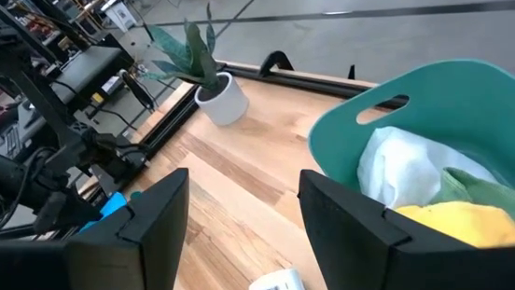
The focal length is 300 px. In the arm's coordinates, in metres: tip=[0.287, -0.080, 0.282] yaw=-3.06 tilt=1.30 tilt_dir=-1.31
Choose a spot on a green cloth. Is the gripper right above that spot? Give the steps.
Green cloth: pixel (478, 188)
Spot straight below the gripper: below the image
Offset right in the image ≈ 0.114 m
Offset up in the image ≈ 0.094 m
Image right, in the arm's axes = (cos(yaw), sin(yaw)) = (cos(-3.06), sin(-3.06)) = (-0.997, -0.082)
Image up, in the arm's axes = (-sin(yaw), cos(yaw)) = (0.082, -0.997)
Move = offset right · image right + offset up · image up = 0.114 · (-0.997, -0.082) + 0.094 · (0.082, -0.997) = (-0.106, -0.103) m
New position = tip + move = (0.287, -0.080) + (-0.106, -0.103) = (0.181, -0.183) m
Distance to move = √((-0.106)² + (-0.103)²) = 0.148 m
Lined up (within 0.02 m)? 0.148 ≥ 0.02, so no
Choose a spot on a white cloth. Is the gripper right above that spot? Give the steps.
White cloth: pixel (398, 170)
Spot straight below the gripper: below the image
Offset right in the image ≈ 0.070 m
Offset up in the image ≈ 0.141 m
Image right, in the arm's axes = (cos(yaw), sin(yaw)) = (cos(-3.06), sin(-3.06)) = (-0.997, -0.082)
Image up, in the arm's axes = (-sin(yaw), cos(yaw)) = (0.082, -0.997)
Move = offset right · image right + offset up · image up = 0.070 · (-0.997, -0.082) + 0.141 · (0.082, -0.997) = (-0.058, -0.146) m
New position = tip + move = (0.287, -0.080) + (-0.058, -0.146) = (0.229, -0.226) m
Distance to move = √((-0.058)² + (-0.146)²) = 0.157 m
Lined up (within 0.02 m)? 0.157 ≥ 0.02, so no
